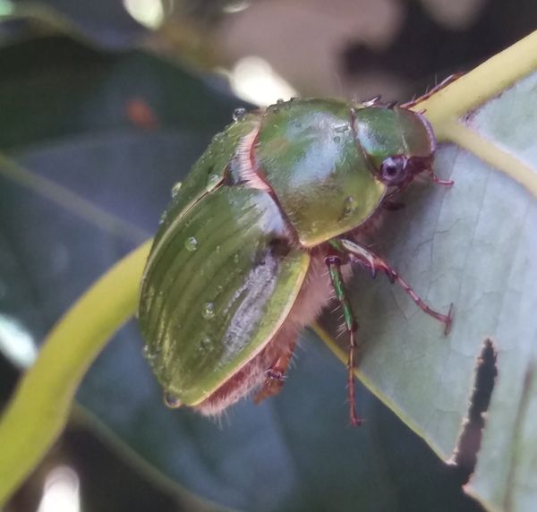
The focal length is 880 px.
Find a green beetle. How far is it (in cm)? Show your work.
Location: (270, 243)
Edge pixels: (166, 401), (442, 84)
Apparent size = √((442 − 166)² + (401 − 84)²) = 420 px
Physical size ≈ 1.9 cm
Distance from the camera = focal length × physical size ÷ apparent size = 880 × 1.9 ÷ 420 = 4.0 cm
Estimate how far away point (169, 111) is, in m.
0.055
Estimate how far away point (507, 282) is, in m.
0.036
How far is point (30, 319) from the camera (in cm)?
5.4
